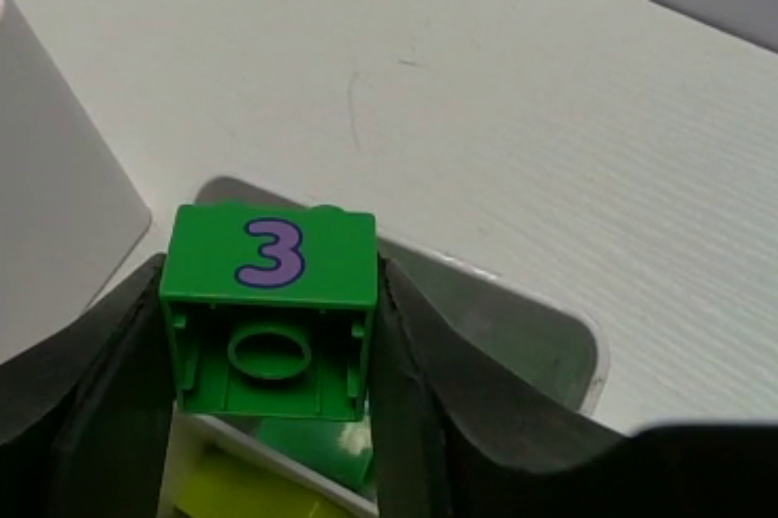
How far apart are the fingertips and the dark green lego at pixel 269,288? Around 2.4 centimetres
